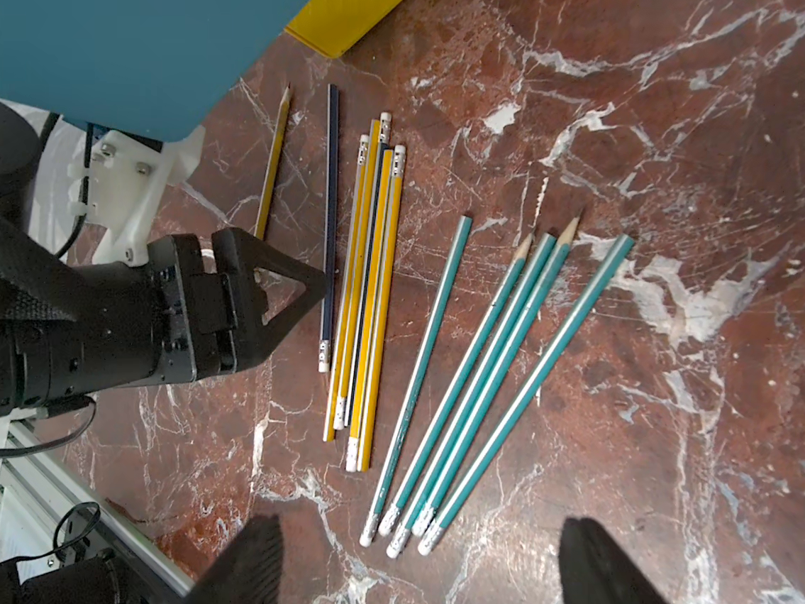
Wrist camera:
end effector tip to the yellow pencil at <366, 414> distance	20.2 cm.
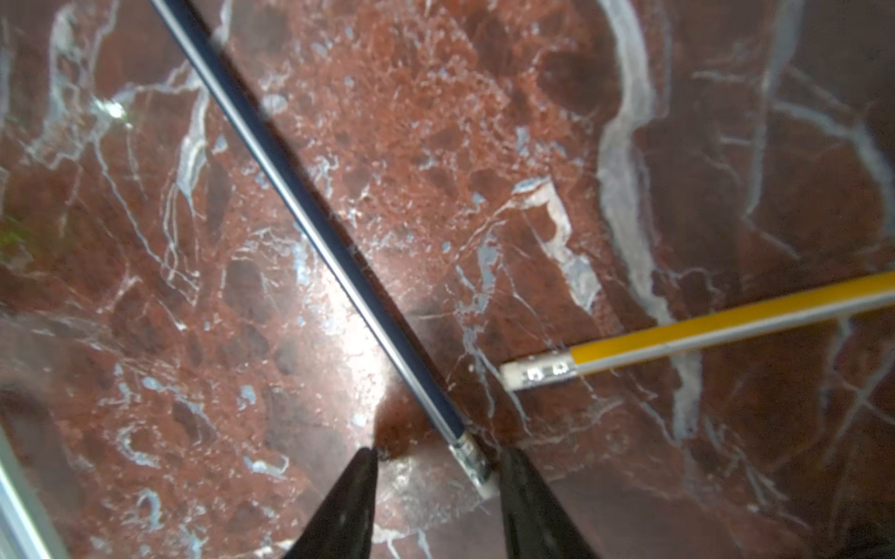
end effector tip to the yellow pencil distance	4.1 cm.
